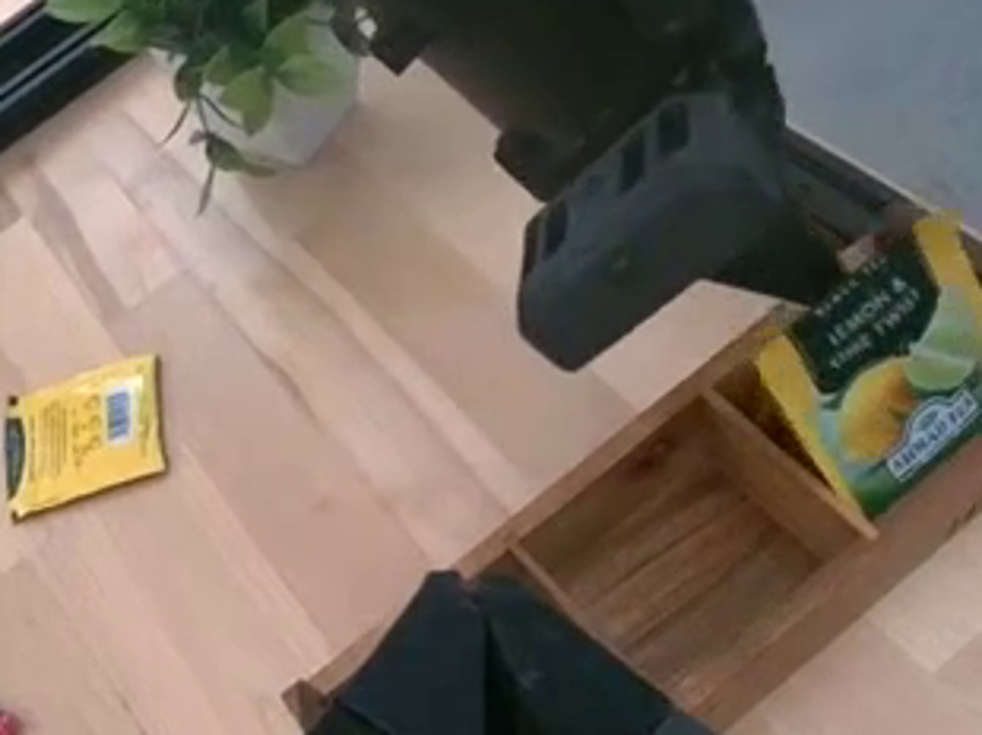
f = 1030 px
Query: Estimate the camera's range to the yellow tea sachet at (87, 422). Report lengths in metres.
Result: The yellow tea sachet at (87, 422) has a depth from the camera of 0.449 metres.
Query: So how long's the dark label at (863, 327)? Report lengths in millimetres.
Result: End to end, the dark label at (863, 327) spans about 46 millimetres.
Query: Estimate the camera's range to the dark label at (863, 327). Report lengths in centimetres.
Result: The depth of the dark label at (863, 327) is 30.3 centimetres.
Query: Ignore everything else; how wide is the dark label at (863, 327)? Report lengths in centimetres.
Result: Width-wise, the dark label at (863, 327) comes in at 2.5 centimetres.
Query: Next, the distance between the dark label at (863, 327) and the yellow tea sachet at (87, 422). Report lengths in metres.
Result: The distance of the dark label at (863, 327) from the yellow tea sachet at (87, 422) is about 0.308 metres.
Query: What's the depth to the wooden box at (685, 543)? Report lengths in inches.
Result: The wooden box at (685, 543) has a depth from the camera of 13.4 inches.
